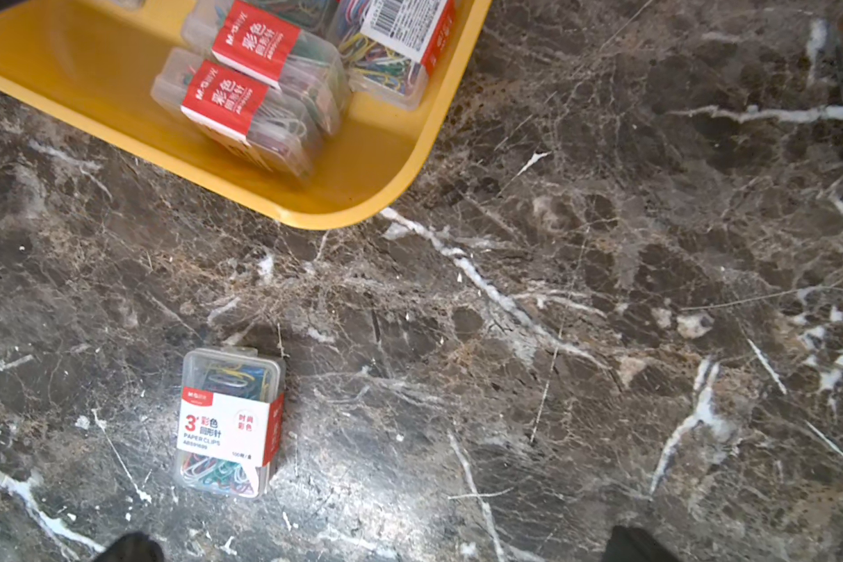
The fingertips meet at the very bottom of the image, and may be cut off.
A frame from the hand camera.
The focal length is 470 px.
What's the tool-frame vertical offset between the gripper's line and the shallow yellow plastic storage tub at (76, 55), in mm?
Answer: up: 80
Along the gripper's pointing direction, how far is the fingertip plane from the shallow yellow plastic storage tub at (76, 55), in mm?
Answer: 224
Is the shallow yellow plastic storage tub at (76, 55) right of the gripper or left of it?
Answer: left
